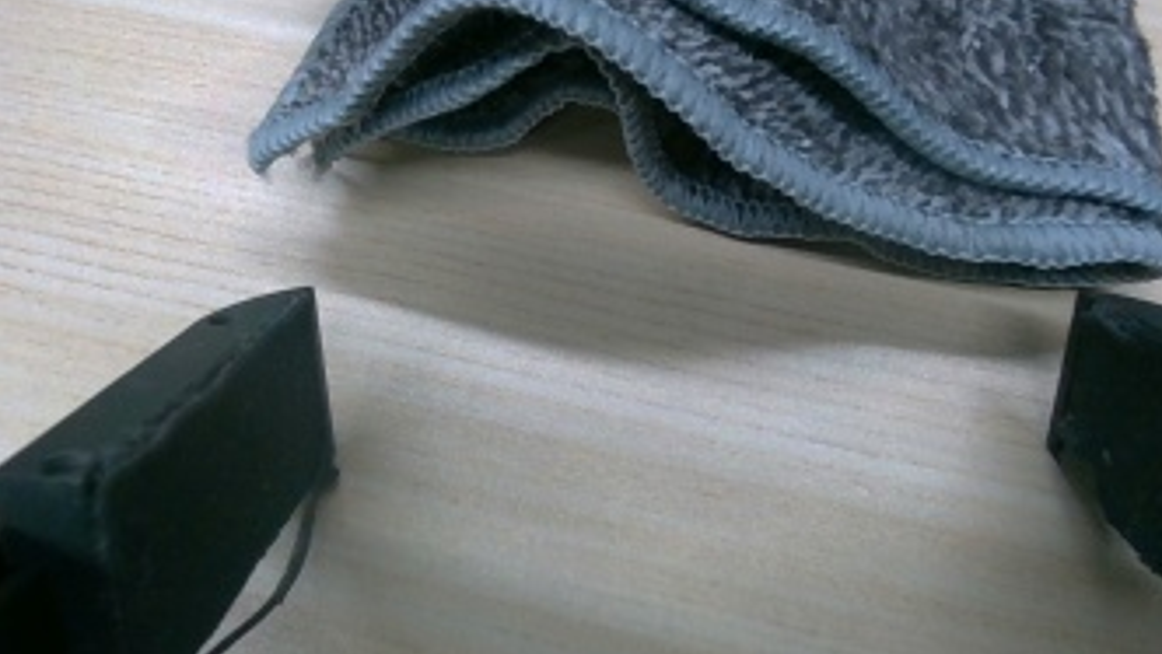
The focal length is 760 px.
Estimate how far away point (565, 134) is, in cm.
12.0
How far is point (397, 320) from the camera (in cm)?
10.6
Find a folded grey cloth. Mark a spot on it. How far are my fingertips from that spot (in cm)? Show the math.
Where the fingertips would meet: pixel (681, 324), depth: about 11.2 cm
Folded grey cloth: pixel (792, 40), depth: about 8.7 cm
Ahead = object depth - fingertip depth = 8.7 - 11.2 = -2.5 cm
Right of the fingertips: about 1.1 cm
Down from the fingertips: about -3.4 cm
Total distance = sqrt(ahead^2 + right^2 + down^2) = sqrt((-2.5)^2 + 1.1^2 + (-3.4)^2) = 4.4 cm
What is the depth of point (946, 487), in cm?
9.4
